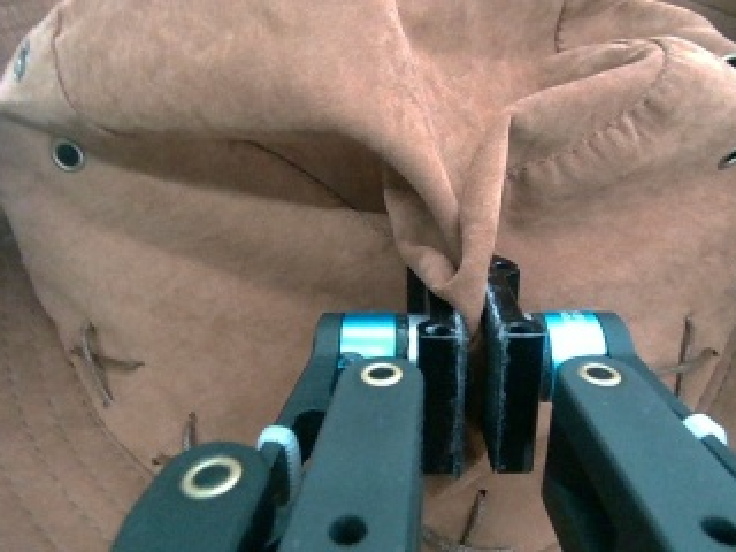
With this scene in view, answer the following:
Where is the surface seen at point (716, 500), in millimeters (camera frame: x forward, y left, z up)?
(48, -36, -23)

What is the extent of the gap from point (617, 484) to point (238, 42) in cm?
9.9

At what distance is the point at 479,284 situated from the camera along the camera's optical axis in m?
0.093

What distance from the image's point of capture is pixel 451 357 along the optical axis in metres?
0.085

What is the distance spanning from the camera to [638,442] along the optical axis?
0.186ft

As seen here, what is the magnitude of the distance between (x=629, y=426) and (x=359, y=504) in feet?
0.114

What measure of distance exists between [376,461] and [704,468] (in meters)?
0.036

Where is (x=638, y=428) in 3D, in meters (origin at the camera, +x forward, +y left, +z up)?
(0.059, -0.033, -0.019)

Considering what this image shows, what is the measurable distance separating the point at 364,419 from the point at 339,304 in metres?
0.085

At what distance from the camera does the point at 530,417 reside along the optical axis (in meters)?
0.084

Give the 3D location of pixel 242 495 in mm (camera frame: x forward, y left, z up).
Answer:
(53, 13, -23)

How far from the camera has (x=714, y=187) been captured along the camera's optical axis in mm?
132

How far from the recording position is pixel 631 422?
0.197ft

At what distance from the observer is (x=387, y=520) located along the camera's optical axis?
0.049 metres

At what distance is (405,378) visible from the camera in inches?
2.83

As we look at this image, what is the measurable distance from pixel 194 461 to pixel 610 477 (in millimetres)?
47

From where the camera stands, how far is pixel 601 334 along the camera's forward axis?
0.269 feet
